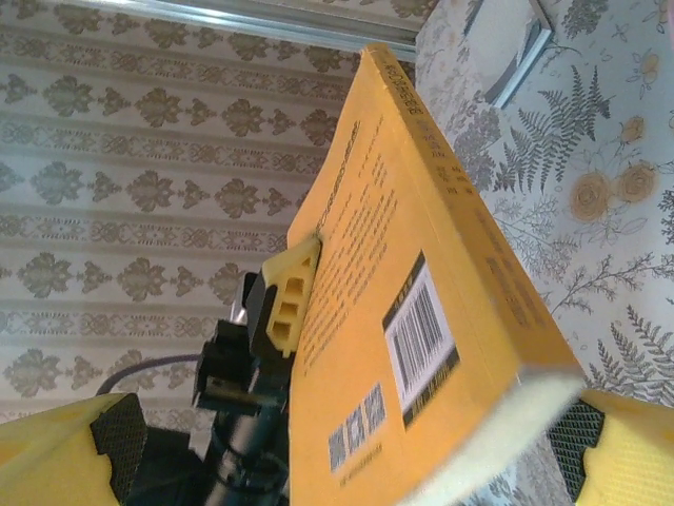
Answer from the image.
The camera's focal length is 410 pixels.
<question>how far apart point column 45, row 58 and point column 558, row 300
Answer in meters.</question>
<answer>Close to 0.797 meters.</answer>
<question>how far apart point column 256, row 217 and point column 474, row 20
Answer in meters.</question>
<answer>Close to 0.426 meters.</answer>
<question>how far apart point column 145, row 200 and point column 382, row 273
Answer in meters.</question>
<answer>Close to 0.610 meters.</answer>
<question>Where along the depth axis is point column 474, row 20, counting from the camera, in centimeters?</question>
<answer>That's 52.1 centimeters.</answer>
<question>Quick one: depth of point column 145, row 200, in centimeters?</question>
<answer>Estimated at 65.2 centimeters.</answer>
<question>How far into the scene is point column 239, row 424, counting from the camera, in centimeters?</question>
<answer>Close to 23.8 centimeters.</answer>
